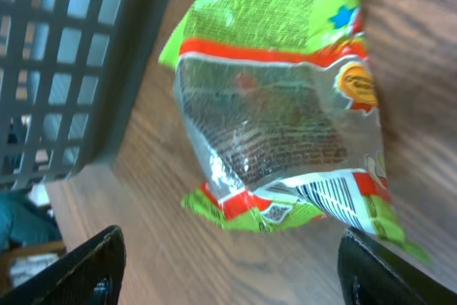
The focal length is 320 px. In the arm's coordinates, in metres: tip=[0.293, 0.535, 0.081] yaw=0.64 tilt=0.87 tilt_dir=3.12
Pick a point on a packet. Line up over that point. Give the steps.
Packet: pixel (264, 51)
Spot straight below the gripper: (295, 223)
Error right in the picture ≈ -0.022 m
Error up in the picture ≈ 0.074 m
Picture right, in the arm's axes = (cos(yaw), sin(yaw)) = (cos(0.64), sin(0.64)) = (0.802, 0.597)
Picture up, in the arm's axes = (-sin(yaw), cos(yaw)) = (-0.597, 0.802)
Move = error right × picture right + error up × picture up = -0.022 × (0.802, 0.597) + 0.074 × (-0.597, 0.802) = (-0.062, 0.046) m
Target = tip + move = (0.293, 0.535) + (-0.062, 0.046) = (0.231, 0.581) m
Length of the move = √((-0.062)² + 0.046²) = 0.077 m
Lined up already (within 0.02 m)? 0.077 ≥ 0.02, so no
